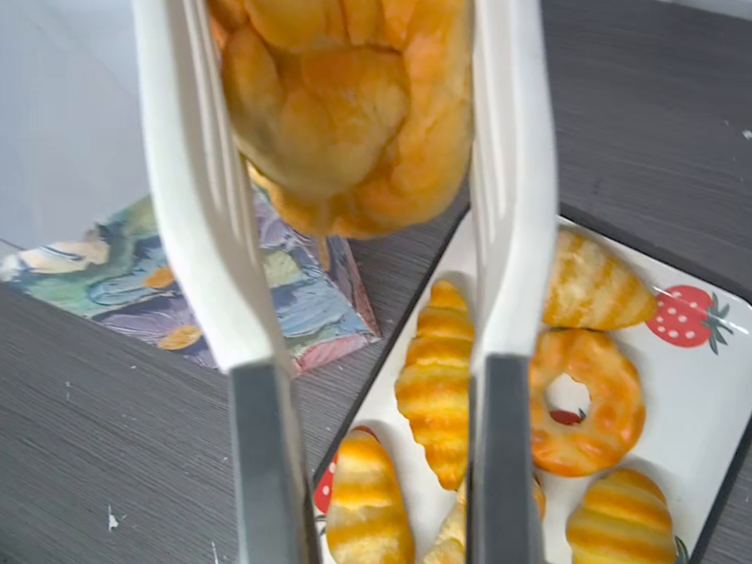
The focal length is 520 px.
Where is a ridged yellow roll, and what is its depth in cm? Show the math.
Location: (620, 530)
Opposite edges: (573, 555), (673, 538)
Size in the image = sqrt((673 - 573)**2 + (555 - 538)**2) = 101 px
True size ~ 6.6 cm
Distance from the camera = focal length * true size / size in the image = 520 * 6.6 / 101 = 34.0 cm
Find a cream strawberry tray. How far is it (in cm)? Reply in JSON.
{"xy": [703, 353], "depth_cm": 40.2}
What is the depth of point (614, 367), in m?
0.388
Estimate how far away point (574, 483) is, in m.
0.395
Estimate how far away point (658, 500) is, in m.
0.359
